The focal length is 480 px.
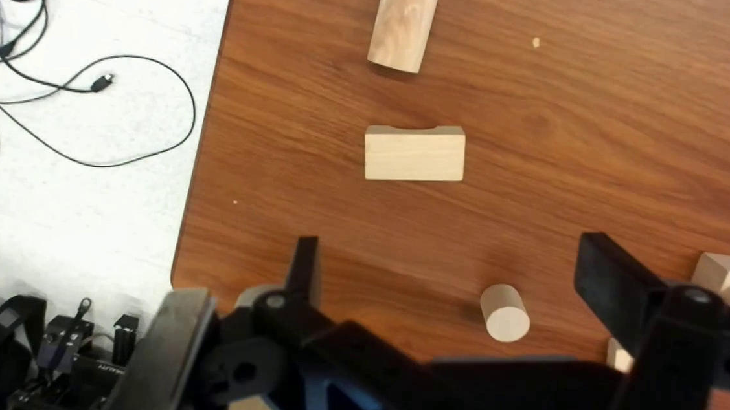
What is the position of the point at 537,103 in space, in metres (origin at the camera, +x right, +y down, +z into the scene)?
(0.110, -0.065, 0.301)

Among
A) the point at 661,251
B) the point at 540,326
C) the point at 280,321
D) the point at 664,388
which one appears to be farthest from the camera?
the point at 540,326

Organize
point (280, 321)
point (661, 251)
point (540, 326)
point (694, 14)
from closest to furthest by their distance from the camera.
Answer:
point (280, 321), point (694, 14), point (661, 251), point (540, 326)

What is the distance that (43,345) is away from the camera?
58.64 inches

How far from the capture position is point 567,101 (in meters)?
0.298

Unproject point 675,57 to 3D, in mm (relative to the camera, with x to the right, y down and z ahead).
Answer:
(187, -89, 283)

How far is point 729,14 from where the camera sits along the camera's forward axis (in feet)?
0.895

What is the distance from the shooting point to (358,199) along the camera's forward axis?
1.102 ft

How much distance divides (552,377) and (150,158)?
132.3cm

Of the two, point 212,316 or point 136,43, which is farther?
point 136,43

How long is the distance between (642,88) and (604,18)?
0.163 ft

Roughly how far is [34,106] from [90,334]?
2.325 ft

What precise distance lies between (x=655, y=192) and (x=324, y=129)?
22.4 centimetres

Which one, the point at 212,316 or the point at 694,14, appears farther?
the point at 694,14

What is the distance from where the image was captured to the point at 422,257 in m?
0.346

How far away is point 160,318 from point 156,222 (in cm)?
133.5

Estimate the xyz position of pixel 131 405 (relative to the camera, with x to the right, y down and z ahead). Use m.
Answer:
(-0.040, 0.034, 0.082)

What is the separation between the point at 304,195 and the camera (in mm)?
339

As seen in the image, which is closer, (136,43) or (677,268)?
(677,268)

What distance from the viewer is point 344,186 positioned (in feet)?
1.094

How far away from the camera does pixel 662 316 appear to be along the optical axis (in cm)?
10.0

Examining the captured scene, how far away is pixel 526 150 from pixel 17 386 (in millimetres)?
1767

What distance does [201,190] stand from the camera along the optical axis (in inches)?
13.61
